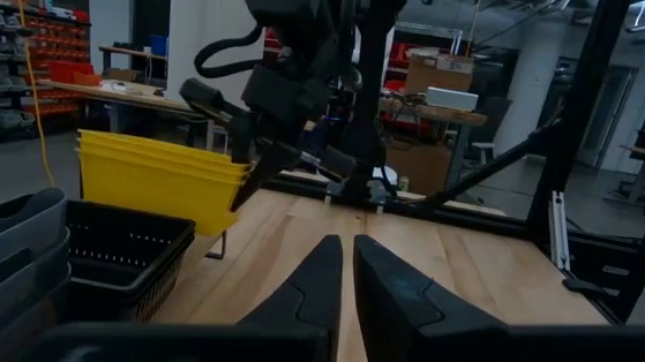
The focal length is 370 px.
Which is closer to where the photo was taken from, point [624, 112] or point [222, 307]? Point [222, 307].
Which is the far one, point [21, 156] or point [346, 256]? Point [21, 156].
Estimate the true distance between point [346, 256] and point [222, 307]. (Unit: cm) 22.2 cm.
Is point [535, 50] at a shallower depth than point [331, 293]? No.
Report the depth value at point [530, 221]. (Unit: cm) 72.9 cm.
